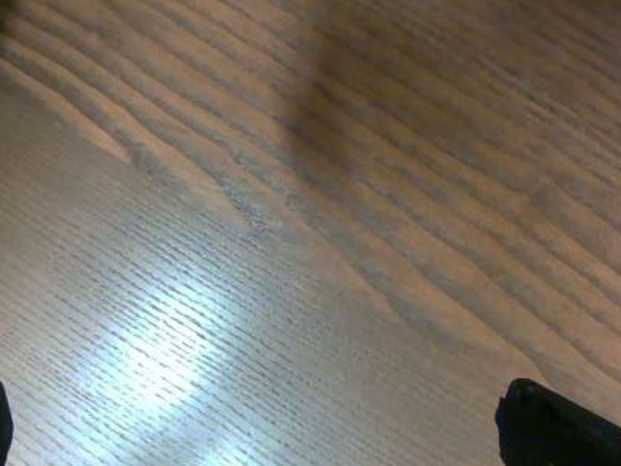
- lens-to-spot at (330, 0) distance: 0.21 m.
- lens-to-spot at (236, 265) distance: 0.22 m.
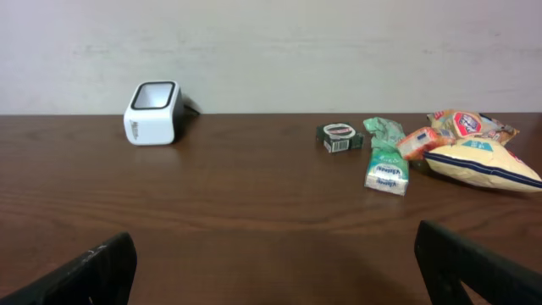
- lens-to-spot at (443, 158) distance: 0.35 m.
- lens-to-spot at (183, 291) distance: 0.26 m.
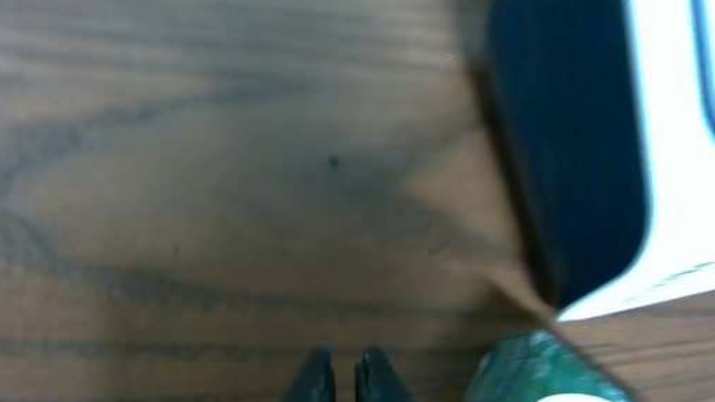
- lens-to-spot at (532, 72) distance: 0.13 m.
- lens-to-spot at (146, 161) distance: 0.14 m.
